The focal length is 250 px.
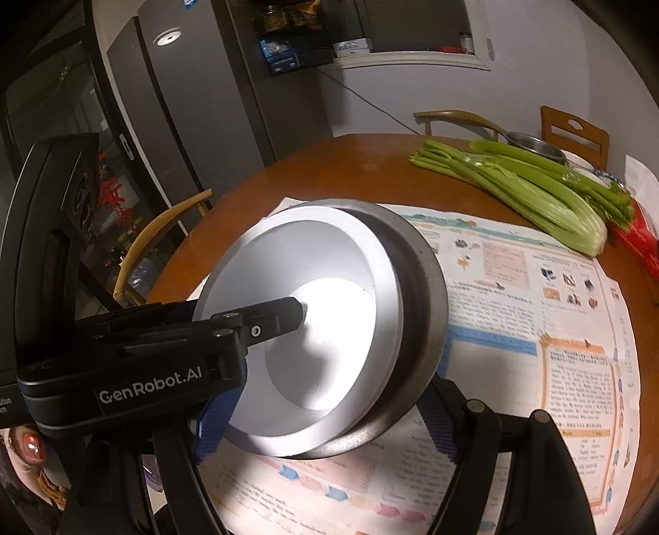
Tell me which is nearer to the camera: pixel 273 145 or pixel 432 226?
pixel 432 226

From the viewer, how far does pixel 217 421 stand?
75 mm

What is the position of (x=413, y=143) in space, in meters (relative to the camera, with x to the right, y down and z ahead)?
(0.225, -0.373, 0.549)

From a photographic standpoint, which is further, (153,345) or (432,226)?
(432,226)

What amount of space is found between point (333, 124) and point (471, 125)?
0.788 metres

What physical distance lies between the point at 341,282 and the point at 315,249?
2.3cm

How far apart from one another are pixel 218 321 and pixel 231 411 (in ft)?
0.120

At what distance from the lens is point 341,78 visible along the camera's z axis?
1.011 meters

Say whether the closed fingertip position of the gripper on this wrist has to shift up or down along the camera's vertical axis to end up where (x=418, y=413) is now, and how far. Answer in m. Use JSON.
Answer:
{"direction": "down", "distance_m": 0.060}

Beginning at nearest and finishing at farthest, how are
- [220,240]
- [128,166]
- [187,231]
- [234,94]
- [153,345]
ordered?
[153,345], [220,240], [234,94], [128,166], [187,231]

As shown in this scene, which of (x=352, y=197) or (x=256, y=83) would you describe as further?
(x=256, y=83)

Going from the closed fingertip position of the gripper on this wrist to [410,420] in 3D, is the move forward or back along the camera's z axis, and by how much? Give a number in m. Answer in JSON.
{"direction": "forward", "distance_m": 0.036}

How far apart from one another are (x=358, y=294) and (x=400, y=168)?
0.422 meters

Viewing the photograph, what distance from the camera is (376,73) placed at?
0.930 m

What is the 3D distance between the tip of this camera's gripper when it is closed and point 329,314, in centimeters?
2.3

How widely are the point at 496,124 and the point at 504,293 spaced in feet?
4.153

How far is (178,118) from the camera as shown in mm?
806

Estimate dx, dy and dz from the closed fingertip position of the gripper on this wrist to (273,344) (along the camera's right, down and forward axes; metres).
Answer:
(-0.032, -0.003, 0.014)

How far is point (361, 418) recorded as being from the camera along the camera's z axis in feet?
0.246

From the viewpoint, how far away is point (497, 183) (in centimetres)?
30.4

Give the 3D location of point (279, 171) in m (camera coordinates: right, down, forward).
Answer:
(-0.113, -0.279, 0.555)

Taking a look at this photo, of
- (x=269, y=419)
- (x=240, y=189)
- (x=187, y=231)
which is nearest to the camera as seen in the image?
(x=269, y=419)

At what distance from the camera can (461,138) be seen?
102.2 cm

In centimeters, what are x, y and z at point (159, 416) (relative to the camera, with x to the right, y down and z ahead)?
(-5.5, 4.3, 6.2)

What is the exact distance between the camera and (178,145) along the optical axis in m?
0.940

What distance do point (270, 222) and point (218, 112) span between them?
0.974m

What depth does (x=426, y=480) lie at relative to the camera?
0.131m
